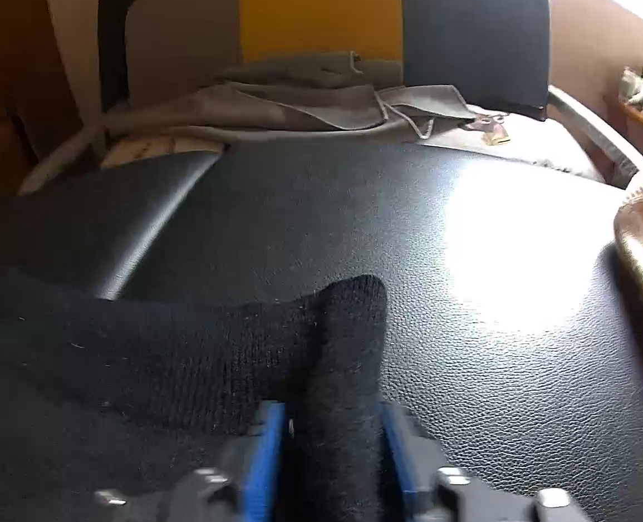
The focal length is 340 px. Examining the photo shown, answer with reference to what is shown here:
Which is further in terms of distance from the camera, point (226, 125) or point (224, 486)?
point (226, 125)

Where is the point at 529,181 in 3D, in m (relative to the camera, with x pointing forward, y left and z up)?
(0.288, -0.200, 0.086)

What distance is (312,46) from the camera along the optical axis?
2.331ft

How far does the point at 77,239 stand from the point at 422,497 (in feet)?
1.179

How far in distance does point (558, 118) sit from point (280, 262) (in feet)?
2.657

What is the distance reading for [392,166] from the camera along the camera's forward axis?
309 mm

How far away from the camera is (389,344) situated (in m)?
0.169

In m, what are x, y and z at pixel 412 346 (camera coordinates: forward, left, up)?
(0.167, -0.047, -0.043)

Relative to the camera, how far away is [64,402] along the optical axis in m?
0.137

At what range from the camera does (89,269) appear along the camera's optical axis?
24.4cm

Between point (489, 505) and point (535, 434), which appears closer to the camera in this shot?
point (489, 505)

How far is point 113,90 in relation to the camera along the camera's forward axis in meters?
0.895

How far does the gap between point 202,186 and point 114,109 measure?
2.659ft

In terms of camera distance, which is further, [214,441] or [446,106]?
[446,106]

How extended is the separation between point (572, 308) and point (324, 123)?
20.07 inches

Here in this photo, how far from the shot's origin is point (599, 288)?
0.606 ft

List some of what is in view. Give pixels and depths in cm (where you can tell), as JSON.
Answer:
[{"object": "knit garment", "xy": [196, 353], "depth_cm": 15.0}, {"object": "cushion", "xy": [318, 8]}]

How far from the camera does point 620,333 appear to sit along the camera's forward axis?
0.156 metres
